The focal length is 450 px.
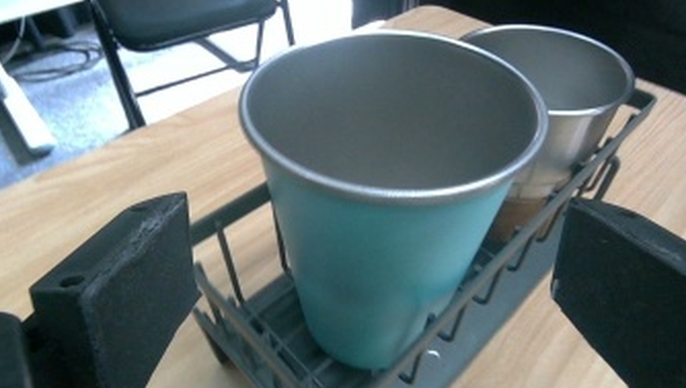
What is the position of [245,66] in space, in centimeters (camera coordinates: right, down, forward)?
(-34.3, -44.6, 156.6)

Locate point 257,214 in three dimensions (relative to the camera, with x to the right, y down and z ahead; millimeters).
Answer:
(-60, 14, 312)

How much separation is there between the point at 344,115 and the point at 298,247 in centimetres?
6.0

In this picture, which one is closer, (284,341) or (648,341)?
(648,341)

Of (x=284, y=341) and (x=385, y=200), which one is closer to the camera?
(x=385, y=200)

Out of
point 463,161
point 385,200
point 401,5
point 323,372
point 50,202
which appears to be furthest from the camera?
point 401,5

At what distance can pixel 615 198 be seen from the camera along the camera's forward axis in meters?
0.325

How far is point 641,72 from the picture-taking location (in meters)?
1.132

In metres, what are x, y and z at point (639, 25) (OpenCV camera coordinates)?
(0.717, -0.407, 1.097)

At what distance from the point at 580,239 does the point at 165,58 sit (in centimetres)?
185.4

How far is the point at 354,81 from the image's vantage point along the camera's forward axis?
0.166 meters

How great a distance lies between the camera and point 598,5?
115.7 centimetres

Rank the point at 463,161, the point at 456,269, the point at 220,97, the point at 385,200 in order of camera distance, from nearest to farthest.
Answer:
1. the point at 385,200
2. the point at 456,269
3. the point at 463,161
4. the point at 220,97

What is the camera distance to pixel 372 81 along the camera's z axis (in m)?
0.167

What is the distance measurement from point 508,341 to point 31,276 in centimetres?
29.0

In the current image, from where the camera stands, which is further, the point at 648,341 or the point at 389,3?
the point at 389,3

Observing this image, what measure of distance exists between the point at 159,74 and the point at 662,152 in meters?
1.622

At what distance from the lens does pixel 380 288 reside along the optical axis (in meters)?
0.130

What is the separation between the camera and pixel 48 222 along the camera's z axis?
30.6 centimetres

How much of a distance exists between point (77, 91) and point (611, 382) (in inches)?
69.15

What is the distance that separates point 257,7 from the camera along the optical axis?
1.011 metres

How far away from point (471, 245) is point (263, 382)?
0.121m

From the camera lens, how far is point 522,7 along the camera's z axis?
132.4 centimetres
